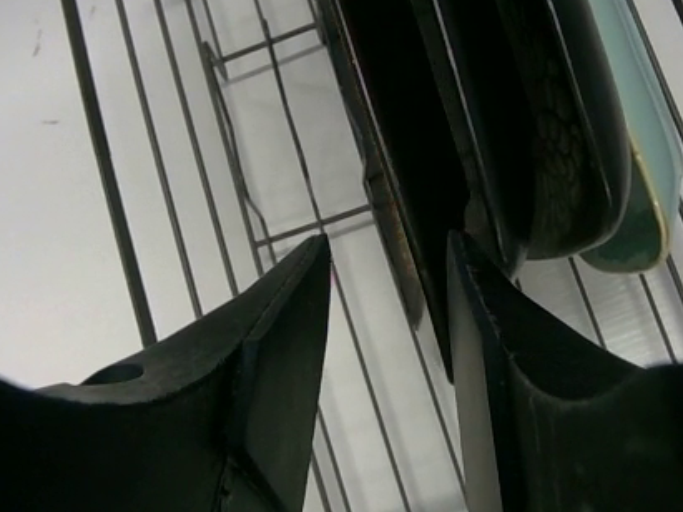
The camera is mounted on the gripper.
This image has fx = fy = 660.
- Should the end effector go left or right so it's aligned with the black plate near (x=540, y=92)?
A) left B) right
- B
- Give me the fingertip distance to the teal-centred plate near (x=358, y=9).
A) 1.3 in B) 3.8 in C) 2.2 in
- C
- Distance from the jaw tips to the black plate near (x=540, y=92) along the approach axis?
A) 1.6 in B) 2.9 in
- A
